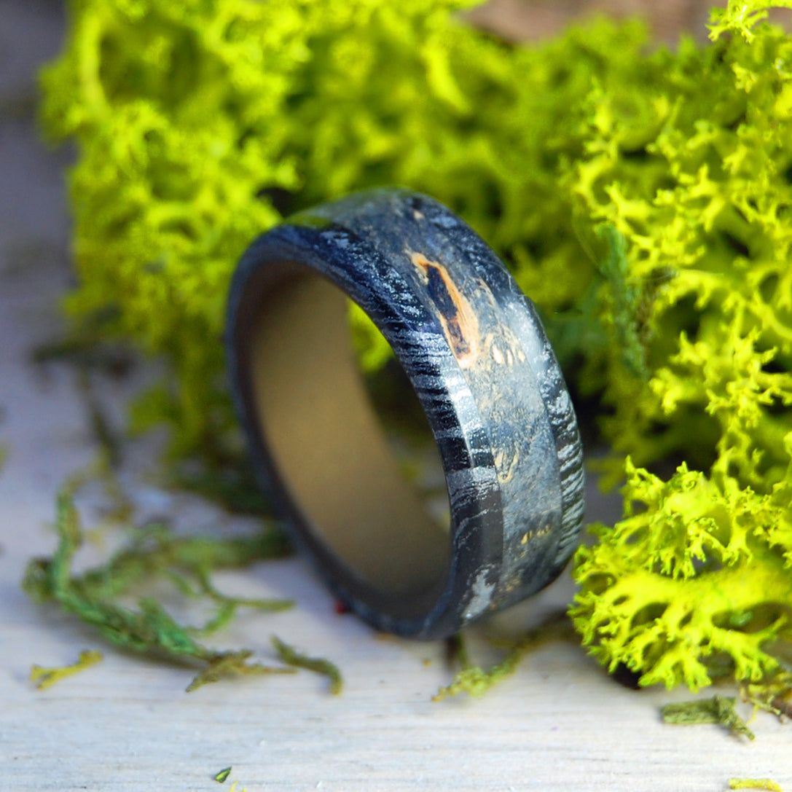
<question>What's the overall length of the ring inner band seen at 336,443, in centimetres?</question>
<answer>1.7</answer>
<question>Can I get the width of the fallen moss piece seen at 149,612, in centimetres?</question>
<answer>0.6</answer>
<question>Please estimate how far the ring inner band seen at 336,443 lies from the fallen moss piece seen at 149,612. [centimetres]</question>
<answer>1.4</answer>
